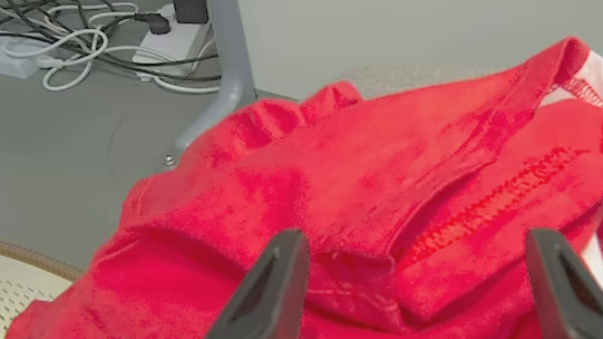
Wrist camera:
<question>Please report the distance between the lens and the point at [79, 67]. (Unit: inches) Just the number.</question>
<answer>46.5</answer>
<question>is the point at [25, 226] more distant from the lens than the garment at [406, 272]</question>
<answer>Yes.</answer>
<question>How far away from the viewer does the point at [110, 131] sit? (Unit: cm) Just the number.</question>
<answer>101.1</answer>
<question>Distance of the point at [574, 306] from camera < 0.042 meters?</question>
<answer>No.</answer>
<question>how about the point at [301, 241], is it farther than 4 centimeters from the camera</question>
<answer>Yes.</answer>
